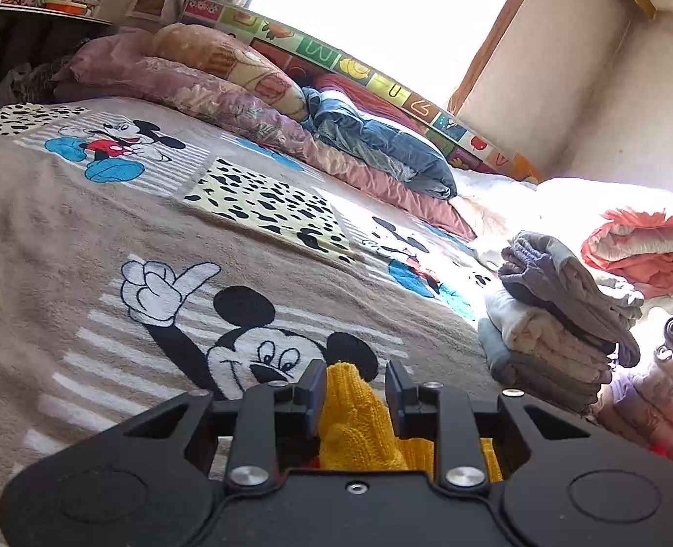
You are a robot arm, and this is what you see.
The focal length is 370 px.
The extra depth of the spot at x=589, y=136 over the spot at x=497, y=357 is 1115mm.
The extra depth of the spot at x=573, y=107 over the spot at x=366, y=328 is 1195mm.
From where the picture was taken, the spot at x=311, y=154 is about 1025mm away.
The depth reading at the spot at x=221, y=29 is 1157mm.
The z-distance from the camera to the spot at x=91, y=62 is 798mm.
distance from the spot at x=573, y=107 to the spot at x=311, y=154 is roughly 1603mm
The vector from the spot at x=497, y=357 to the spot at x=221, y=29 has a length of 1452mm.
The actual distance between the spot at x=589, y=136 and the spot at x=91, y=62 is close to 2265mm.
